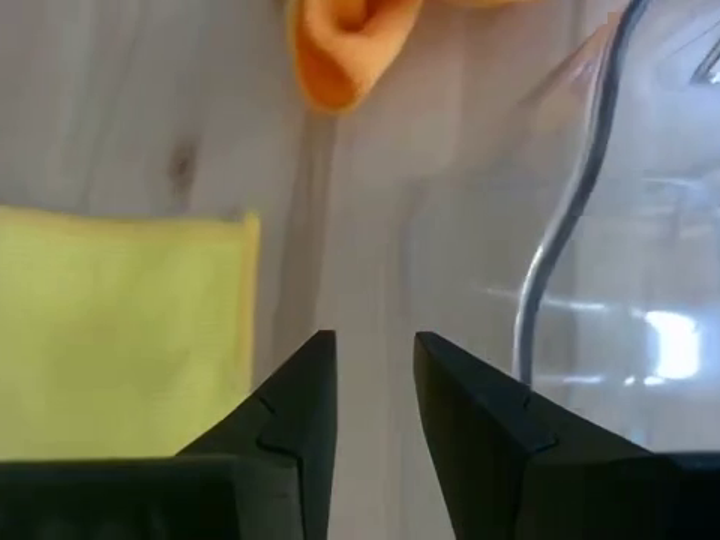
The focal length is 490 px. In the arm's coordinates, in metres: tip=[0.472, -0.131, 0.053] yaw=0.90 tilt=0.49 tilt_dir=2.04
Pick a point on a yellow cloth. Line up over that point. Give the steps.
Yellow cloth: pixel (59, 324)
Spot straight below the gripper: (335, 338)
Offset right in the image: about -0.086 m
Offset up in the image: about 0.005 m
Image right, in the arm's axes = (cos(yaw), sin(yaw)) = (cos(0.90), sin(0.90)) = (0.622, 0.783)
Image up, in the arm's axes = (-sin(yaw), cos(yaw)) = (-0.783, 0.622)
Move = offset right * image right + offset up * image up = -0.086 * (0.622, 0.783) + 0.005 * (-0.783, 0.622) = (-0.057, -0.064) m
New position = tip + move = (0.472, -0.131) + (-0.057, -0.064) = (0.415, -0.195) m
Distance to move = sqrt((-0.057)^2 + (-0.064)^2) = 0.086 m
Lined up before the move (within 0.02 m)? 0.086 >= 0.02, so no
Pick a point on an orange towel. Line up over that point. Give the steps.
Orange towel: pixel (348, 35)
Spot straight below the gripper: (335, 338)
Offset right in the image: about -0.008 m (as if seen from straight overhead; perspective puts the point's pixel right of the landing spot)
Offset up in the image: about 0.078 m
Image right, in the arm's axes = (cos(yaw), sin(yaw)) = (cos(0.90), sin(0.90)) = (0.622, 0.783)
Image up, in the arm's axes = (-sin(yaw), cos(yaw)) = (-0.783, 0.622)
Move = offset right * image right + offset up * image up = -0.008 * (0.622, 0.783) + 0.078 * (-0.783, 0.622) = (-0.066, 0.042) m
New position = tip + move = (0.472, -0.131) + (-0.066, 0.042) = (0.406, -0.089) m
Distance to move = sqrt((-0.066)^2 + 0.042^2) = 0.078 m
Lined up before the move (within 0.02 m)? 0.078 >= 0.02, so no
